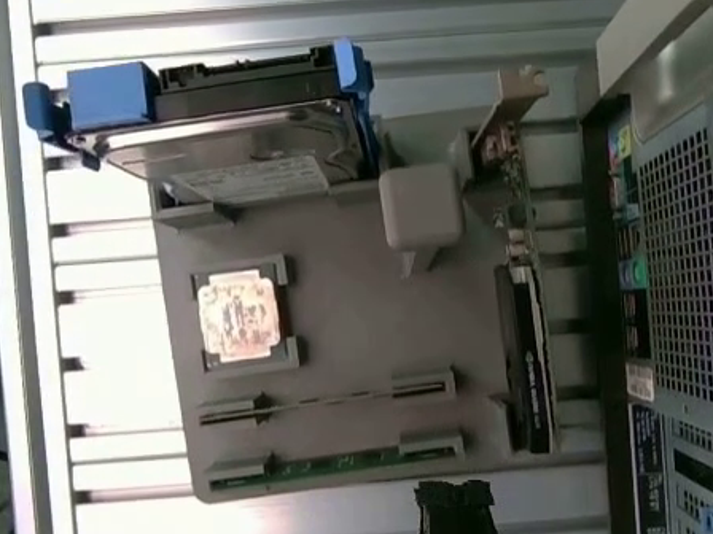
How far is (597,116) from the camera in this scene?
13.39 inches

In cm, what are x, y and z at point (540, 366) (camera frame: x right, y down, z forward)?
(8.5, 4.6, 28.1)

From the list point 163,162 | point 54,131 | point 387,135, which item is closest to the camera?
point 54,131

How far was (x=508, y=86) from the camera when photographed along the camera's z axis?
0.247 metres

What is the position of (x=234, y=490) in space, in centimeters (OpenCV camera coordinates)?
(-6.6, 12.2, 33.9)

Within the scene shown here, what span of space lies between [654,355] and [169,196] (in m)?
0.263

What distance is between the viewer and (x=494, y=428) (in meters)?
0.347

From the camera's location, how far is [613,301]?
1.129 ft

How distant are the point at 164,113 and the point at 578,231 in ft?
0.797

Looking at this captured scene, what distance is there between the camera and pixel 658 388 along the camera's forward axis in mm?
295

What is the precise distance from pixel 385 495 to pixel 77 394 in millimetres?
193

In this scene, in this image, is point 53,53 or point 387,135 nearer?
point 387,135

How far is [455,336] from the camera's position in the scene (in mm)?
356

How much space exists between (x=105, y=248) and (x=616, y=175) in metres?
0.297

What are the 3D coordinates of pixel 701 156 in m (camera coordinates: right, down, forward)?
(0.139, -0.045, 0.245)

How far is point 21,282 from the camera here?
39.2 cm

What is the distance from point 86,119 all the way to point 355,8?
0.211m

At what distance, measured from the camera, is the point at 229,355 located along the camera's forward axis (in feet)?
1.162

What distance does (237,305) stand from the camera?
355 millimetres

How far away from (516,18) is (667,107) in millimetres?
133

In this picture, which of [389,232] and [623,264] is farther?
[623,264]

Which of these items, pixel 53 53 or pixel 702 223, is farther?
pixel 53 53

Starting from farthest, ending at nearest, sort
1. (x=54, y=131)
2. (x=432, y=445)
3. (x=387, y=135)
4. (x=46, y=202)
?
(x=46, y=202), (x=387, y=135), (x=432, y=445), (x=54, y=131)
